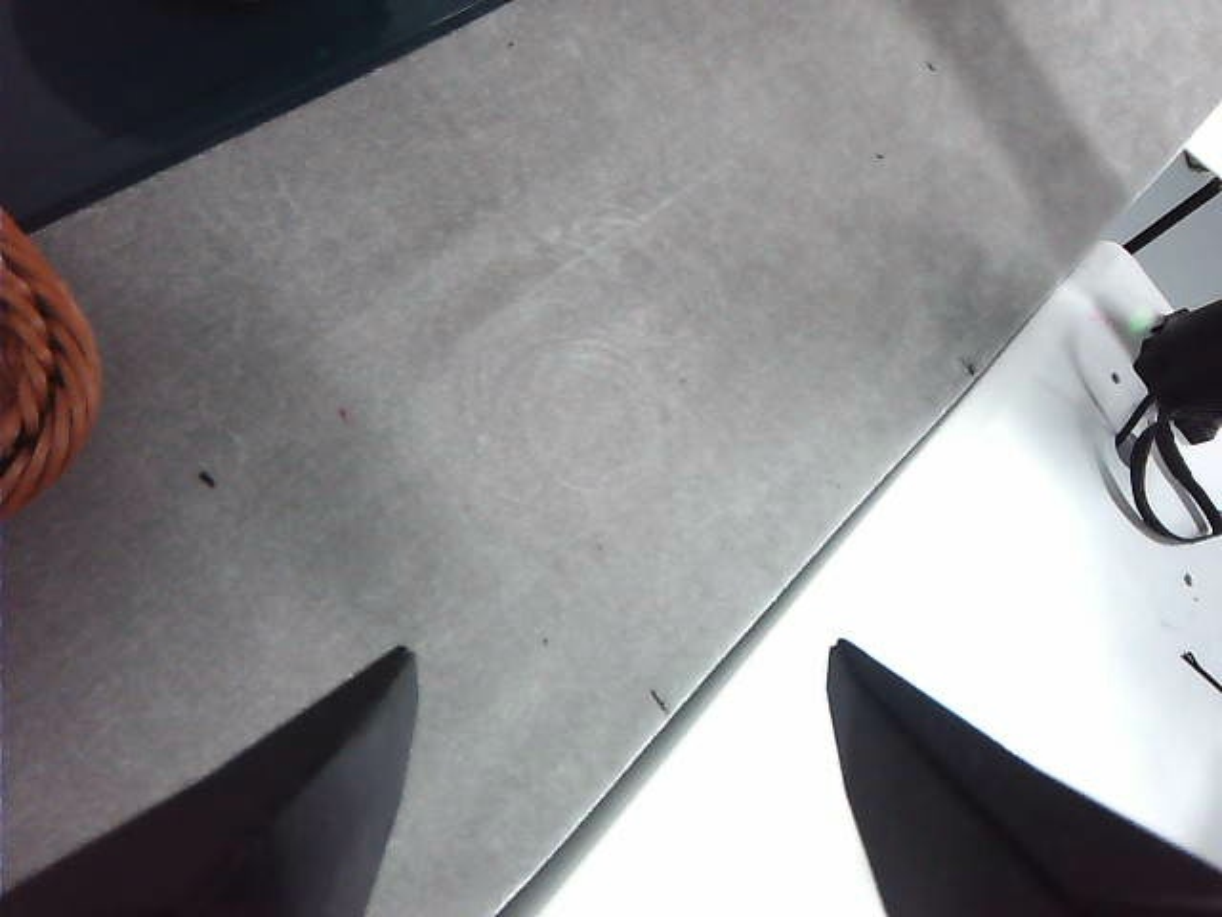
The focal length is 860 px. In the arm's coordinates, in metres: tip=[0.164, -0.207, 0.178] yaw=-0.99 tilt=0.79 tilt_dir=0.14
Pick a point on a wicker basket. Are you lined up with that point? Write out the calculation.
Wicker basket: pixel (48, 348)
Spot straight below the gripper: (423, 721)
Offset right in the image ~ -0.097 m
Offset up in the image ~ 0.071 m
Image right, in the arm's axes = (cos(yaw), sin(yaw)) = (cos(-0.99), sin(-0.99)) = (0.549, -0.836)
Image up, in the arm's axes = (-sin(yaw), cos(yaw)) = (0.836, 0.549)
Move = offset right * image right + offset up * image up = -0.097 * (0.549, -0.836) + 0.071 * (0.836, 0.549) = (0.006, 0.120) m
Target = tip + move = (0.164, -0.207) + (0.006, 0.120) = (0.170, -0.087) m
Distance to move = sqrt(0.006**2 + 0.120**2) = 0.120 m
Lined up (within 0.02 m)? 0.120 >= 0.02, so no
